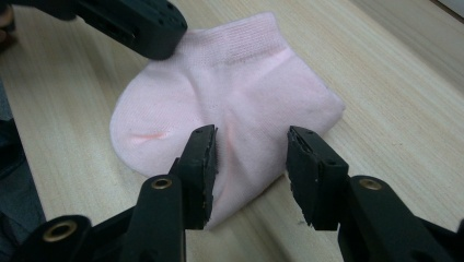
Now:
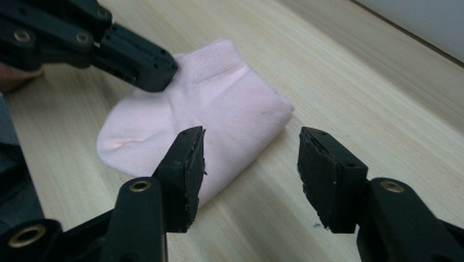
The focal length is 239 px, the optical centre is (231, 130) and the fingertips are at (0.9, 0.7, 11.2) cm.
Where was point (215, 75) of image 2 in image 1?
[251, 57]
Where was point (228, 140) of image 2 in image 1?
[266, 139]
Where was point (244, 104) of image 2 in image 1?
[290, 98]
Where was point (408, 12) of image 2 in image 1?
out of view
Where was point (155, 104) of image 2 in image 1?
[177, 86]
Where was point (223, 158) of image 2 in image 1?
[260, 159]
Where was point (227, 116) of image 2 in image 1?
[265, 110]
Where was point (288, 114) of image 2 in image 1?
[338, 114]
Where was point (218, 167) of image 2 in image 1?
[254, 169]
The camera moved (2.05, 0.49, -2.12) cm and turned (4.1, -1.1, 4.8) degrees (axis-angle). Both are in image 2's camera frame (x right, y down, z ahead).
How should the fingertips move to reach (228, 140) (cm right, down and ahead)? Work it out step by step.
Same point in image 1: (266, 139)
Lens distortion: small
Without the rotation = (266, 139) rotated by (-4.1, 1.1, -4.8) degrees = (272, 153)
Parallax in x = 272 − 228 = 44 px
Pixels from centre = 272 − 231 = 41 px
Depth = (focal length × move right − pixels from centre × move ahead) ÷ parallax = (239 × 2.05 − 41 × (-2.12)) ÷ 44 = (489.95 − (-86.92)) ÷ 44 = 576.87 ÷ 44 = 13.1 cm
Right of the camera = (x − centre x) × depth ÷ focal length = (228 − 231) × 13.1 ÷ 239 = -0.2 cm
Down from the camera = (y − centre y) × depth ÷ focal length = (140 − 130) × 13.1 ÷ 239 = 0.5 cm
Offset = (right, down, depth) − fingertips = (-0.2, 0.5, 13.1) − (0.9, 0.7, 11.2) = (-1.1, -0.2, 1.9) cm
If I closed now, would that point be between the fingertips? no
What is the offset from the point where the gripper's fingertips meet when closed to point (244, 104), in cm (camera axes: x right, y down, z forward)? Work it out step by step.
Same point in image 1: (290, 98)
Lens distortion: small
Without the rotation = (290, 98) rotated by (-4.1, 1.1, -4.8) degrees = (292, 110)
Parallax in x = 292 − 244 = 48 px
Pixels from centre = 292 − 231 = 61 px
Depth = (focal length × move right − pixels from centre × move ahead) ÷ parallax = (239 × 2.05 − 61 × (-2.12)) ÷ 48 = (489.95 − (-129.32)) ÷ 48 = 619.27 ÷ 48 = 12.9 cm
Right of the camera = (x − centre x) × depth ÷ focal length = (244 − 231) × 12.9 ÷ 239 = 0.7 cm
Down from the camera = (y − centre y) × depth ÷ focal length = (104 − 130) × 12.9 ÷ 239 = -1.4 cm
Offset = (right, down, depth) − fingertips = (0.7, -1.4, 12.9) − (0.9, 0.7, 11.2) = (-0.2, -2.1, 1.7) cm
If I closed now, would that point be between the fingertips? no
